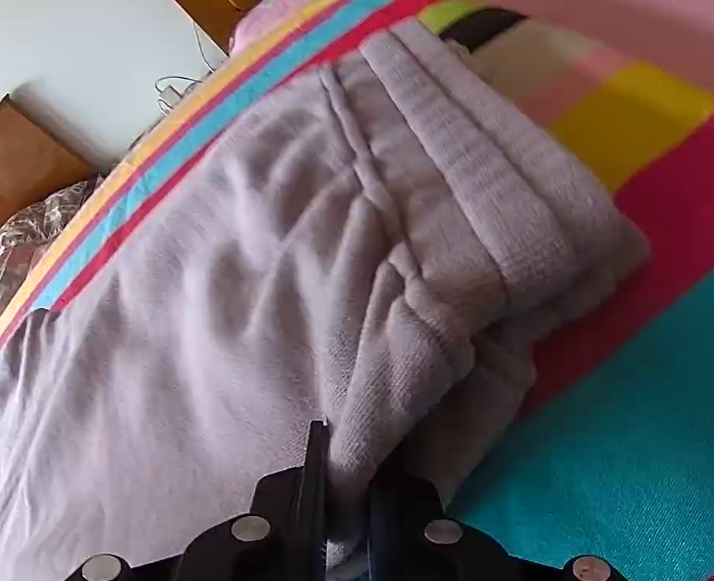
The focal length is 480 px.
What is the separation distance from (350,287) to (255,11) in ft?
4.167

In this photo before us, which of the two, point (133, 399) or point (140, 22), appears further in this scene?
point (140, 22)

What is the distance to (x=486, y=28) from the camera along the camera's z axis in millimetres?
240

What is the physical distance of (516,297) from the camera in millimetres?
114

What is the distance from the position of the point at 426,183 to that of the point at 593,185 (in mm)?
49

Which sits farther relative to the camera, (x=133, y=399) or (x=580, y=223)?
(x=133, y=399)

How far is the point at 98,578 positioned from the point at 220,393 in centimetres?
8.9

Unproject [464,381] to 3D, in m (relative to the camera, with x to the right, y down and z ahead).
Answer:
(0.028, 0.023, 0.119)

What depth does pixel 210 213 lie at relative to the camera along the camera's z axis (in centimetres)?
19.9

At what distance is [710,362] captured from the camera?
0.099 meters

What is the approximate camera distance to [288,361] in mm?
132

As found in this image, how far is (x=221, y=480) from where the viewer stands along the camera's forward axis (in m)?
0.133

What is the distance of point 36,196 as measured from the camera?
143.8cm

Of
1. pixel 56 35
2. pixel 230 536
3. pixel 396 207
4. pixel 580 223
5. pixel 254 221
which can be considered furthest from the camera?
pixel 56 35

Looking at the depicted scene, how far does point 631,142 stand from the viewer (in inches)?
5.87

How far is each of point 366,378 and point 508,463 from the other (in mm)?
47

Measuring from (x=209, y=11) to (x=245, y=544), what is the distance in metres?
1.524

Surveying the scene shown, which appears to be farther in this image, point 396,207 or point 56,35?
point 56,35

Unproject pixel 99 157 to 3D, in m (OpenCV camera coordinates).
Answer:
(-0.926, -0.497, 1.502)

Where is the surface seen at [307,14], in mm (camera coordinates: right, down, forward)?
(-49, -287, 433)

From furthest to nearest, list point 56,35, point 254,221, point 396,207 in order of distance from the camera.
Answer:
point 56,35, point 254,221, point 396,207

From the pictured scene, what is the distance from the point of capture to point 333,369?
0.390ft

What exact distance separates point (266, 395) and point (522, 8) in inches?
19.31
